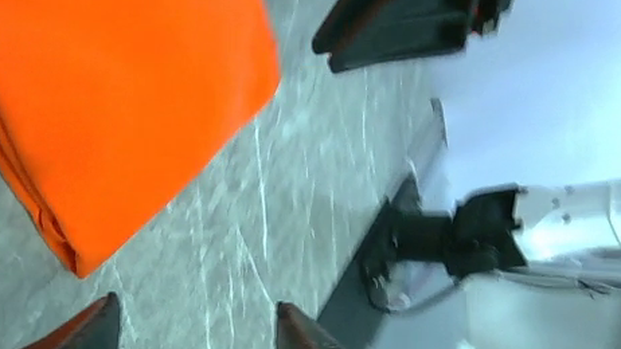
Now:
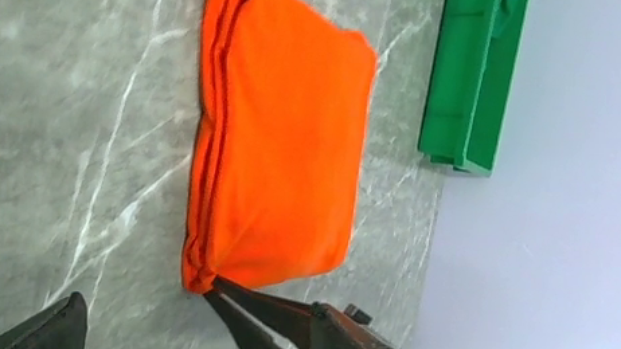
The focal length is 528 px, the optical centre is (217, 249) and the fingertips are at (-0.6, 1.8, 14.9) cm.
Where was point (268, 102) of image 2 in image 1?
out of view
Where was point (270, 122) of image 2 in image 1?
out of view
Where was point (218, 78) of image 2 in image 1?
out of view
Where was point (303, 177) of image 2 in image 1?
[152, 31]
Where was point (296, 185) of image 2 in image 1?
[147, 50]
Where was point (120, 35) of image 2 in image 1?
out of view
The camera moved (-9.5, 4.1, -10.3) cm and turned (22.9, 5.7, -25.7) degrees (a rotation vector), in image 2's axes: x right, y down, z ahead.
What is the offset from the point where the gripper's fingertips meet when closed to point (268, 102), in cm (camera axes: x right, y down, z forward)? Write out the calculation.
In image 1: out of view, so can't triangulate
Depth by eye ≈ 33.9 cm
Right of the camera = (x − centre x) × depth ÷ focal length = (268 − 217) × 33.9 ÷ 528 = 3.3 cm
Down from the camera = (y − centre y) × depth ÷ focal length = (102 − 249) × 33.9 ÷ 528 = -9.4 cm
From the fingertips = (right, down, depth) − fingertips = (3.3, -9.4, 33.9) − (-0.6, 1.8, 14.9) = (3.9, -11.2, 19.0) cm
If I closed now, would that point be between the fingertips? no
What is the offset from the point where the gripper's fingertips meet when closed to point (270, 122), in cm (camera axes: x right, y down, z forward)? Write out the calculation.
In image 1: out of view, so can't triangulate
Depth by eye ≈ 34.4 cm
Right of the camera = (x − centre x) × depth ÷ focal length = (270 − 217) × 34.4 ÷ 528 = 3.5 cm
Down from the camera = (y − centre y) × depth ÷ focal length = (122 − 249) × 34.4 ÷ 528 = -8.3 cm
From the fingertips = (right, down, depth) − fingertips = (3.5, -8.3, 34.4) − (-0.6, 1.8, 14.9) = (4.1, -10.1, 19.5) cm
If I closed now, would that point be between the fingertips? no
